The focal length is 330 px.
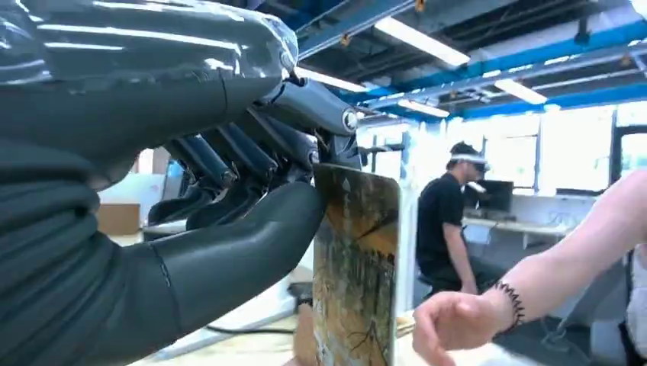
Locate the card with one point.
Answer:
(357,266)

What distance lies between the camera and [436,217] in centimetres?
179.3

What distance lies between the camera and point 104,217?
45.82 inches
